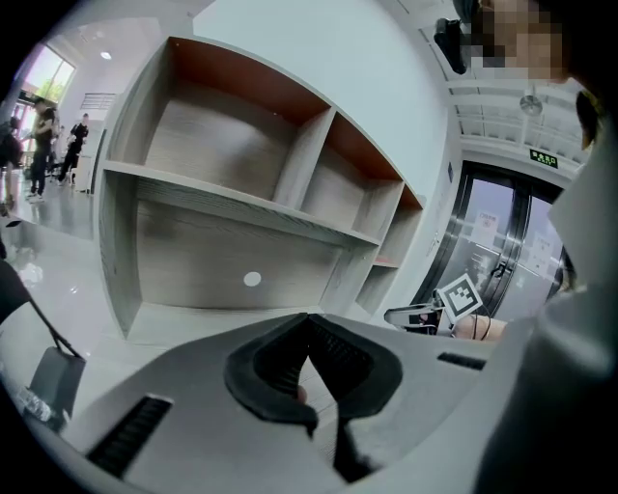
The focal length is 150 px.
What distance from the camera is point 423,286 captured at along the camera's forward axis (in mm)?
1685

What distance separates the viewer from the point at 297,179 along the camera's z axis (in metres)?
0.248

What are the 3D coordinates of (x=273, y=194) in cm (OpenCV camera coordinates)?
(-8.3, -12.3, 34.2)

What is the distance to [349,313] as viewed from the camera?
596 mm

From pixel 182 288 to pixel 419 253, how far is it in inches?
64.59

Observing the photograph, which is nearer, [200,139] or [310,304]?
[200,139]

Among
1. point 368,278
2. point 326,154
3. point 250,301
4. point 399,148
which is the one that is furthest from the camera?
point 368,278

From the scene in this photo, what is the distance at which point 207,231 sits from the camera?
0.966 ft

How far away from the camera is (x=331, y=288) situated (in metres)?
0.543

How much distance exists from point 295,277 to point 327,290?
161mm

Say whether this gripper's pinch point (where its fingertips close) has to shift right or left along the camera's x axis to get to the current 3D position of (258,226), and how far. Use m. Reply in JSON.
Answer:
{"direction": "left", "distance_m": 0.131}

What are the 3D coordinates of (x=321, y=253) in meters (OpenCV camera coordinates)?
(0.046, 0.030, 0.489)

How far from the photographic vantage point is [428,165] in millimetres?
688

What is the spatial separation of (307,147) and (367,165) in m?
0.238

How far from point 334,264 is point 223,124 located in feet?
1.752

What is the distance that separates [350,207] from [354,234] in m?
0.174

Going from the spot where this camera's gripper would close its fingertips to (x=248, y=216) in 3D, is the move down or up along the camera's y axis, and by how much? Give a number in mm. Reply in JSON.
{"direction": "up", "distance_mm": 117}

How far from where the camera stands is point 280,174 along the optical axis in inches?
13.08

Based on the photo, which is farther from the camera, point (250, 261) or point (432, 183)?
point (432, 183)

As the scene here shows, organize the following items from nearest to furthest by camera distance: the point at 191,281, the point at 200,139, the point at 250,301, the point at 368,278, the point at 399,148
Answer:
1. the point at 200,139
2. the point at 191,281
3. the point at 250,301
4. the point at 399,148
5. the point at 368,278

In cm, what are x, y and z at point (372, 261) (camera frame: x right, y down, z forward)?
(20.1, 5.5, 42.6)

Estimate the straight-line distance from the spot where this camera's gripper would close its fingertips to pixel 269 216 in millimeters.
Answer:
279

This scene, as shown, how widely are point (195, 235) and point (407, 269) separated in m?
1.401

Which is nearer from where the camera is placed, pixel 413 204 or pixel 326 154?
pixel 326 154

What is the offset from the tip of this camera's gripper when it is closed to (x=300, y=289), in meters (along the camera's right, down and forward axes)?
(-0.032, 0.111, 0.399)

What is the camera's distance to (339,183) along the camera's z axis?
1.393ft

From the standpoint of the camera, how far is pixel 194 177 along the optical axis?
242 mm
